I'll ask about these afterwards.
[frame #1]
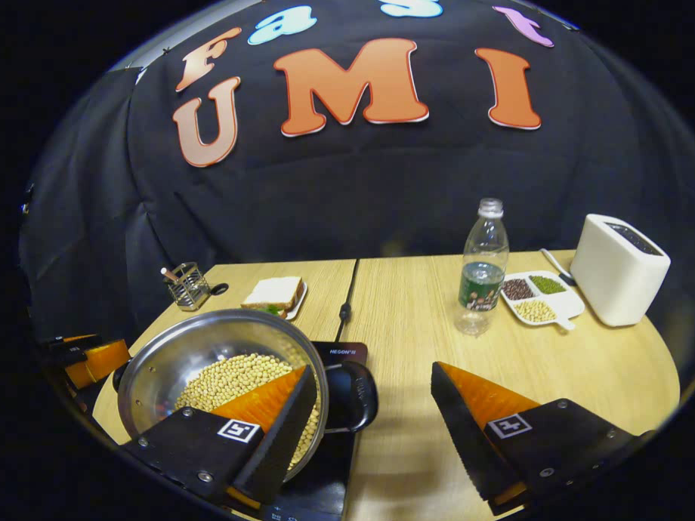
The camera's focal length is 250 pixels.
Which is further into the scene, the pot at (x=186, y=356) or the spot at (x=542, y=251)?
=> The spot at (x=542, y=251)
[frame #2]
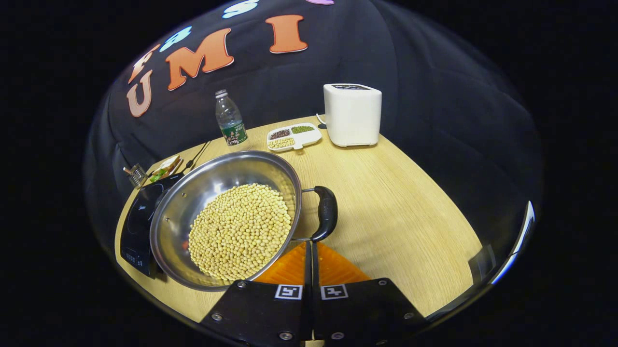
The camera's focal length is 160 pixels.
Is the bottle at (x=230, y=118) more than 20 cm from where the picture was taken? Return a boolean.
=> True
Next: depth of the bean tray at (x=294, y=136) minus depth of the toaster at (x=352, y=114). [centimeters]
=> Approximately 12.3 cm
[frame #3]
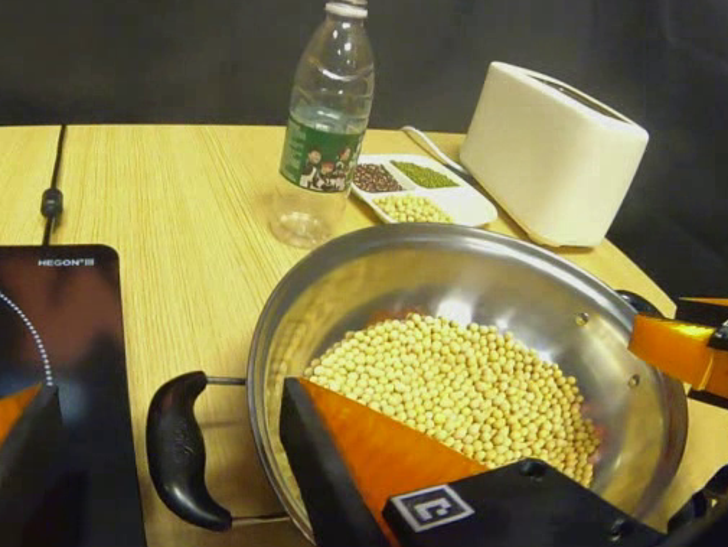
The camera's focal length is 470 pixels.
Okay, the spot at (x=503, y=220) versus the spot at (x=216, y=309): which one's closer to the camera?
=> The spot at (x=216, y=309)
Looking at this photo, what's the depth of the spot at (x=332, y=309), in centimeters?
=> Approximately 27.5 cm
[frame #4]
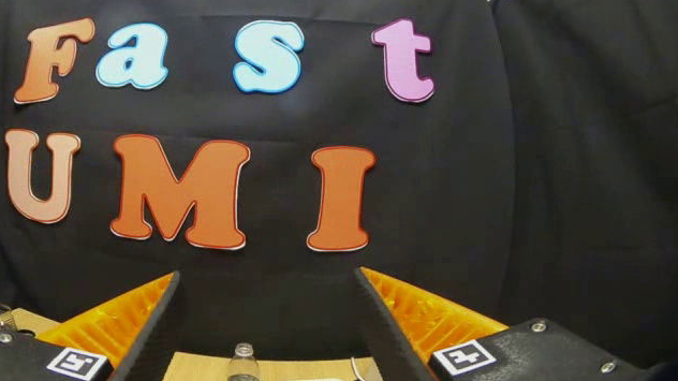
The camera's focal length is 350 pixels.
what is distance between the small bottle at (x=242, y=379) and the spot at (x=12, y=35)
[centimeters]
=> Approximately 129.7 cm
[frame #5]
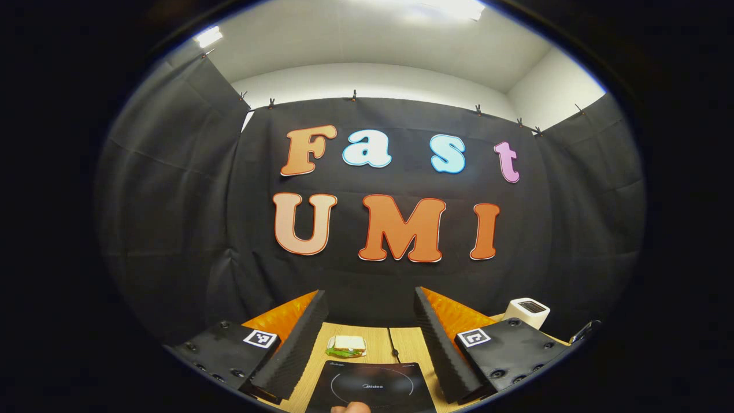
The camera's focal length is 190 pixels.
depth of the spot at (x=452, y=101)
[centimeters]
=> Approximately 127.7 cm
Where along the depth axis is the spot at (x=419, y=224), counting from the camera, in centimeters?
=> Approximately 75.8 cm
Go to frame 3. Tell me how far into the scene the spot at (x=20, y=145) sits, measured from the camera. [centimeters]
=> Approximately 40.2 cm
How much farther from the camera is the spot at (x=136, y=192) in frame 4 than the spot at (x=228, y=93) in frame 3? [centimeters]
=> 16.9 cm
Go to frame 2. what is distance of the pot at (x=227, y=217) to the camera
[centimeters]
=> Approximately 22.9 cm
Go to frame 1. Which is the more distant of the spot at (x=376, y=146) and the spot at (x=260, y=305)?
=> The spot at (x=376, y=146)
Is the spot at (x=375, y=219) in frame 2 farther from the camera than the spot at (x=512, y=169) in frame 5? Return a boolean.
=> False
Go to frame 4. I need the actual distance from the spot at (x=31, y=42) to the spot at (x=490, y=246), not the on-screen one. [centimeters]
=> Approximately 155.5 cm
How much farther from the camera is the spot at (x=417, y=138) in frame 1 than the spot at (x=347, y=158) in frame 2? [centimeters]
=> 14.7 cm
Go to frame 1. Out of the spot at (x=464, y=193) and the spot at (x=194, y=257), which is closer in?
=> The spot at (x=464, y=193)
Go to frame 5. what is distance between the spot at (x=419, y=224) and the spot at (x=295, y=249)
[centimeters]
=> Approximately 56.0 cm
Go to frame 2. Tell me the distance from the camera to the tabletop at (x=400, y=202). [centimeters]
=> Approximately 21.8 cm
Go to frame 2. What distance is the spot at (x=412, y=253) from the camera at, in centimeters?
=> Approximately 14.5 cm
